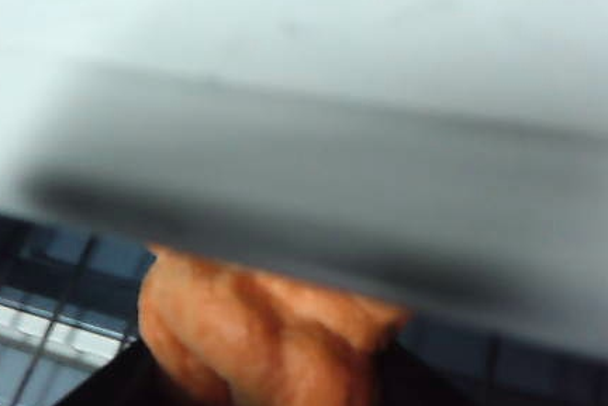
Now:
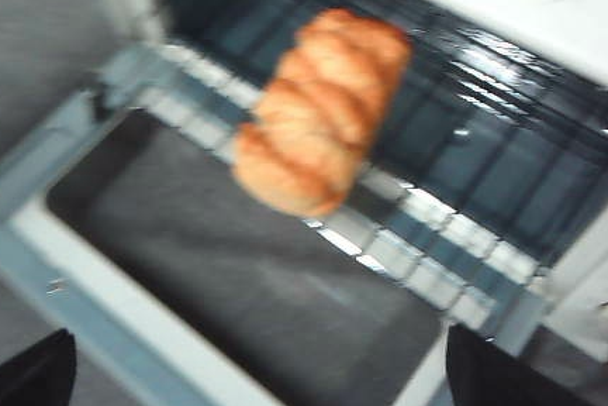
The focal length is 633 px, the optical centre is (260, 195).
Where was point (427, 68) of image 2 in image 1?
hidden
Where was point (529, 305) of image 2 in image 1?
out of view
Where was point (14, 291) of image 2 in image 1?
out of view
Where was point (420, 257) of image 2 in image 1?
out of view
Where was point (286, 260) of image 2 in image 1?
out of view
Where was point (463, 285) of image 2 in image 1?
out of view
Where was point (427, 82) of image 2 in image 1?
hidden
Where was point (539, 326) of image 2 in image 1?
out of view
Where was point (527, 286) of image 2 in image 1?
out of view
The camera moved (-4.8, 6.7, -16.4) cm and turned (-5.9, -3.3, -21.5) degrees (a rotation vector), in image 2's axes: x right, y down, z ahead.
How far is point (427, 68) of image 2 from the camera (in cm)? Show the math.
In image 1: hidden, so can't triangulate
Estimated depth ≈ 39.3 cm
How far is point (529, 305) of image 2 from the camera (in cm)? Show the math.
In image 1: out of view, so can't triangulate
Estimated depth ≈ 31.8 cm
